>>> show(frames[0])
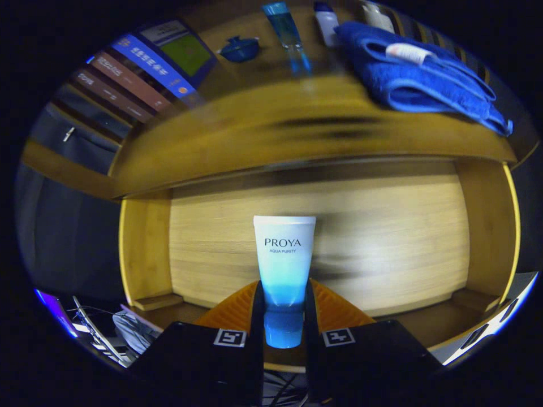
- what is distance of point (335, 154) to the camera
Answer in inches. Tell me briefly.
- Depth: 4 inches.
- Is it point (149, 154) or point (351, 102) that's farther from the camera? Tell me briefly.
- Point (149, 154), it's more distant.
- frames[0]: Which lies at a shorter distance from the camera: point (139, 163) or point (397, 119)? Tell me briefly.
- Going with point (397, 119).
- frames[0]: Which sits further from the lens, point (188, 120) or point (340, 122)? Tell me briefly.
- Point (188, 120) is more distant.
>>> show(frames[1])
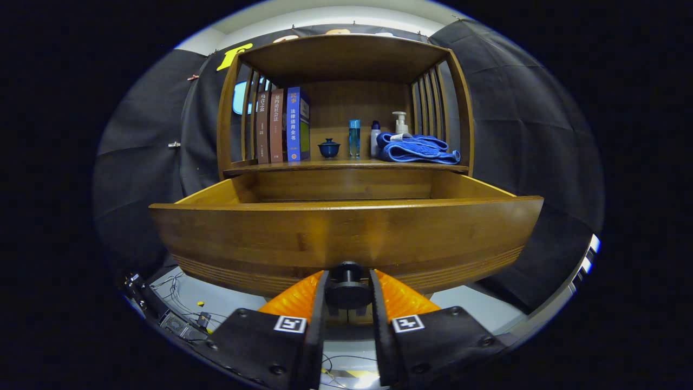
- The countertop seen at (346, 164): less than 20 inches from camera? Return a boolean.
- True
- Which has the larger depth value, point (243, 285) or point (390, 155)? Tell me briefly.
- My answer is point (390, 155).
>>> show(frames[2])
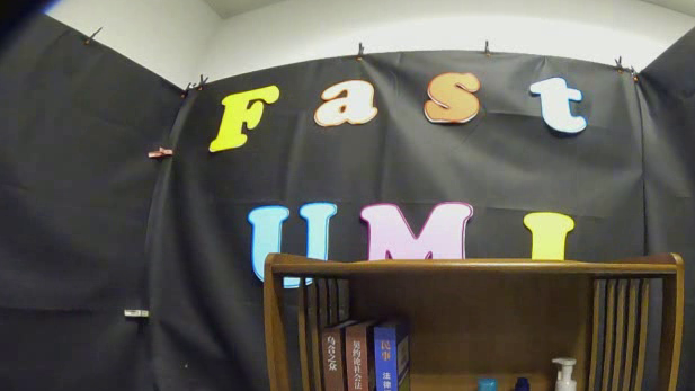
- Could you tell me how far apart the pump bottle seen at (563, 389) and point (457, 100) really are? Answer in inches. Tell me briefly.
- They're about 44 inches apart.
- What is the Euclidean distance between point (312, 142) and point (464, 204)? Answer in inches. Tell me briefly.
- Close to 25 inches.
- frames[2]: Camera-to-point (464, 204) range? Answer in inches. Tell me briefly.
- Somewhere near 44 inches.
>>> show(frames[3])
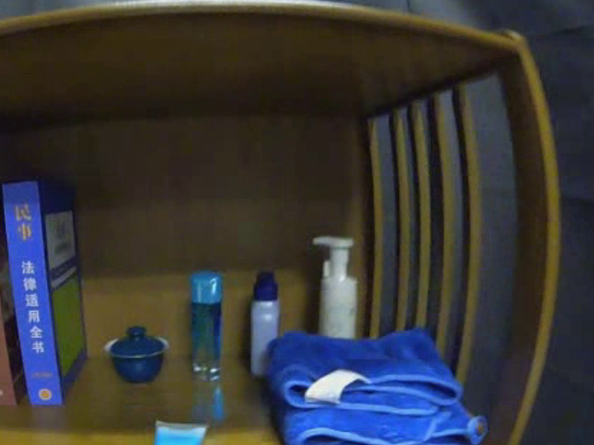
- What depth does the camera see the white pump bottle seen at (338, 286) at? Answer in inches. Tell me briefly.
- 22 inches.
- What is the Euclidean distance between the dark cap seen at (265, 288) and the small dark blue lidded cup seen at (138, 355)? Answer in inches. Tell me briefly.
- Estimated: 7 inches.
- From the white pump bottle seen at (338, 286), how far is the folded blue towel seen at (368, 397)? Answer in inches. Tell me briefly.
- They're about 9 inches apart.
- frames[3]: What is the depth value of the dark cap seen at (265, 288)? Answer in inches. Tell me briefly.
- 21 inches.
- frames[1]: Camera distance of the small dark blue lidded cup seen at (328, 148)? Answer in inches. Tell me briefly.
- Looks like 22 inches.
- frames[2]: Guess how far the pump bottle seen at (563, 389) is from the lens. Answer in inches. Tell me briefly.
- The depth is 21 inches.
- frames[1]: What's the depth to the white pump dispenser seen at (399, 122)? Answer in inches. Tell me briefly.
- Roughly 22 inches.
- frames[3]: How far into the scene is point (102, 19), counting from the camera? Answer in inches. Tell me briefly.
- Close to 12 inches.
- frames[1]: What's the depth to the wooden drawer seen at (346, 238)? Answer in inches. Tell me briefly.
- The depth is 5 inches.
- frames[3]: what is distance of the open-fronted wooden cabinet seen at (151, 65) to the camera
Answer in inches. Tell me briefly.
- 16 inches.
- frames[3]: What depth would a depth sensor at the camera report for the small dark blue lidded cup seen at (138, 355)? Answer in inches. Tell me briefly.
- It's 19 inches away.
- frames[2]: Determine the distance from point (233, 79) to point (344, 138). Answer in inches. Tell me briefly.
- They're about 32 inches apart.
